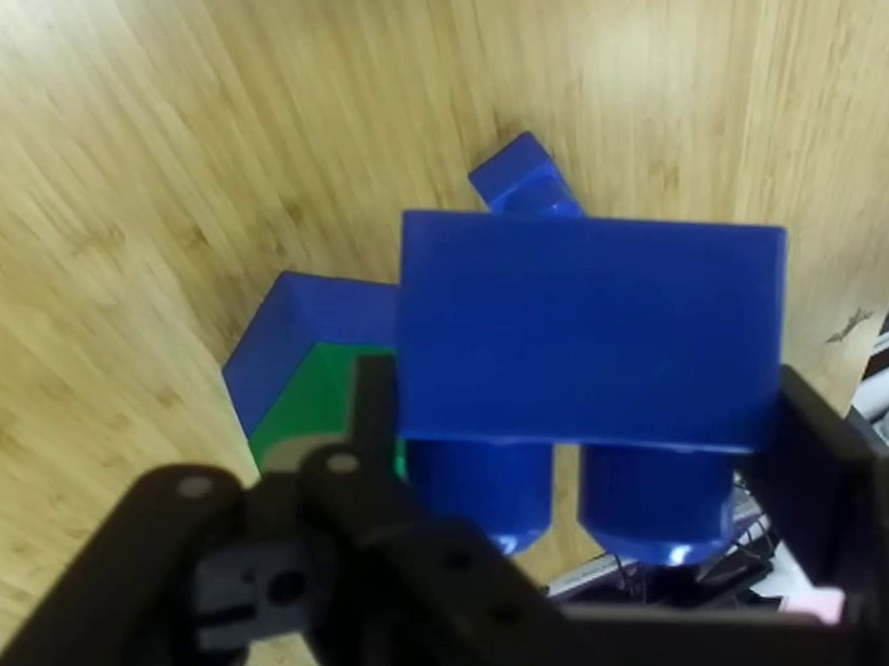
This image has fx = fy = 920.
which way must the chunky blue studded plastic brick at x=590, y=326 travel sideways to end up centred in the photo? left
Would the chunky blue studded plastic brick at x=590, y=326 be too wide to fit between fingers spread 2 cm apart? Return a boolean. True
